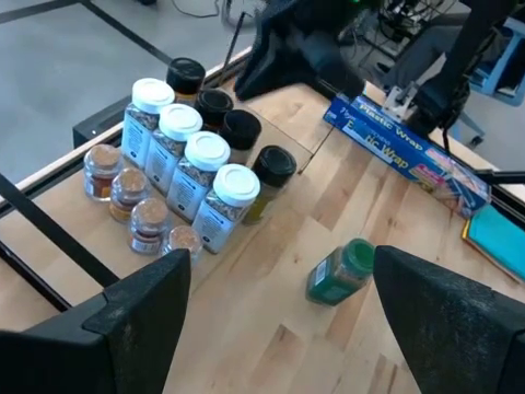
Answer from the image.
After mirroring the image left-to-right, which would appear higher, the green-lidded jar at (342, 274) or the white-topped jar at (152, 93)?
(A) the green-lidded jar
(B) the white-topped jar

B

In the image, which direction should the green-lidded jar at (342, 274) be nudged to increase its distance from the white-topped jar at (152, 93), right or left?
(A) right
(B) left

A

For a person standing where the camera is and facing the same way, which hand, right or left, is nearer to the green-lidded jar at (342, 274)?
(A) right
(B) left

A

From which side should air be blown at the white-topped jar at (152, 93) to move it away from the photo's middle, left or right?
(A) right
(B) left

A

